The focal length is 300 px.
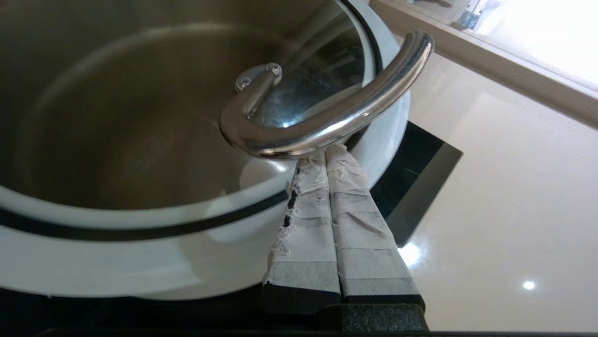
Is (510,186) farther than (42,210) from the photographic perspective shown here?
Yes

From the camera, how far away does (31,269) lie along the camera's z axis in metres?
0.12

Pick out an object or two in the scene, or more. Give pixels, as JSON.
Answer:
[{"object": "steel handle", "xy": [327, 131]}]

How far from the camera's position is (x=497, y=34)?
17.36 inches

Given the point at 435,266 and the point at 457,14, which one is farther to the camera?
the point at 457,14

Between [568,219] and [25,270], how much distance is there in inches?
16.10

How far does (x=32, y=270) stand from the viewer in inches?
4.77

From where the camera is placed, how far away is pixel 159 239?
133mm

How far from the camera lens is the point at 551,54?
41.4 cm

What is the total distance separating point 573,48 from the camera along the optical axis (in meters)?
0.42

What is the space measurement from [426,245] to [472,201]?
0.243 feet

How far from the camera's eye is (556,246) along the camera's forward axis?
0.907 feet

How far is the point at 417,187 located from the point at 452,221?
0.146 ft

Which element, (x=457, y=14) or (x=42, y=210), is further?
(x=457, y=14)

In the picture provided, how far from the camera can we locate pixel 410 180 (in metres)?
0.31

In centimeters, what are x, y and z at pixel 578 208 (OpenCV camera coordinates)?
(27.7, 3.4, 30.0)

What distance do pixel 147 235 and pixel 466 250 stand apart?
25.9cm

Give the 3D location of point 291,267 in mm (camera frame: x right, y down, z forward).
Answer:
(-2, 24, 77)
